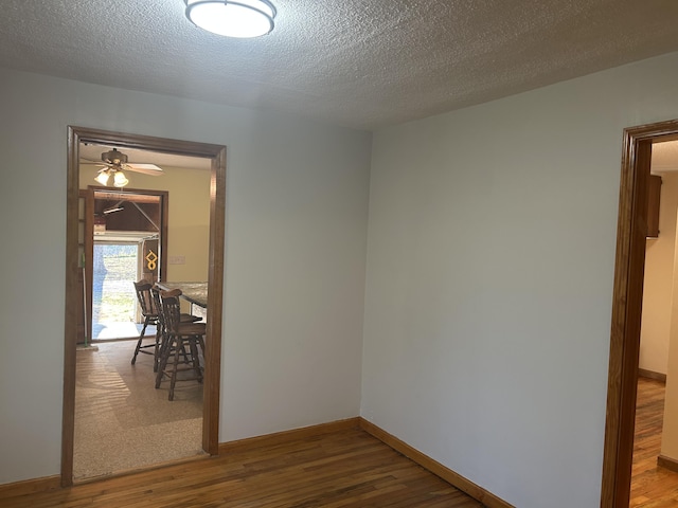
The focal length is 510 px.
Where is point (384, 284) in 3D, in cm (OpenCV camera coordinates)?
(34, 23, 381)

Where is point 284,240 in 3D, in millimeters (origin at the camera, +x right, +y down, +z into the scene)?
(-388, -94, 3613)

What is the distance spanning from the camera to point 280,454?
349 centimetres

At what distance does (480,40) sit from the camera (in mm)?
2066

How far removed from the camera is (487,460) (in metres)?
2.94

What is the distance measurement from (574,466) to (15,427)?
296 centimetres

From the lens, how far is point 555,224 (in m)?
2.59

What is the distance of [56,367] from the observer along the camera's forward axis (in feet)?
9.53

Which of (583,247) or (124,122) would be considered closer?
(583,247)

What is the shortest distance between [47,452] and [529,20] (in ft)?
10.7

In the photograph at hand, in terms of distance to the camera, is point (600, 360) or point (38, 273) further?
point (38, 273)

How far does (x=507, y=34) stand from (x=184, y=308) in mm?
6104

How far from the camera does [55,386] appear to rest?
114 inches

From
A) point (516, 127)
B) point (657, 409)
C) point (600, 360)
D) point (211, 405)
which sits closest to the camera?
point (600, 360)

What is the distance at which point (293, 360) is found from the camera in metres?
3.71

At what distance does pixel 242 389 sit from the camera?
351 cm

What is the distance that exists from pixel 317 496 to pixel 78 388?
112 inches

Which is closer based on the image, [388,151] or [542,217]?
[542,217]

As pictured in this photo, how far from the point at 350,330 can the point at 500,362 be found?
136 cm

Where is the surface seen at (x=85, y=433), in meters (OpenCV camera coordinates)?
(-1.83, 1.29, 3.66)

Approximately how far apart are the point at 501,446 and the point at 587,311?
3.11 ft

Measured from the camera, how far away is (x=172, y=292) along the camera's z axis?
14.6 feet

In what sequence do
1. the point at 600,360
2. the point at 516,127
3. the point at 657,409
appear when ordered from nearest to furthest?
the point at 600,360, the point at 516,127, the point at 657,409
